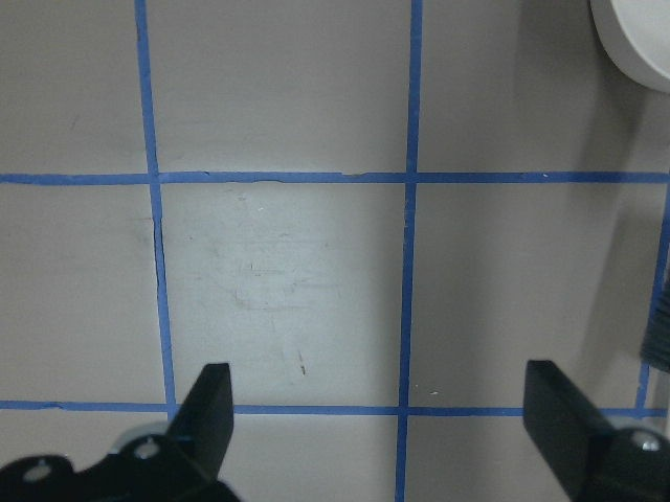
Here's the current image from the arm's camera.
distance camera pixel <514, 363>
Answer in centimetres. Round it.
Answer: 49
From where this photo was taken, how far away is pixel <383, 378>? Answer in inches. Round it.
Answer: 19
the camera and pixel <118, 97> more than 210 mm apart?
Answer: Yes
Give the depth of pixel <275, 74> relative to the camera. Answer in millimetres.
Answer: 432
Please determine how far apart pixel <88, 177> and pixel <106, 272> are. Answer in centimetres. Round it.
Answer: 9
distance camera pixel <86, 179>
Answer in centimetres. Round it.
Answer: 45
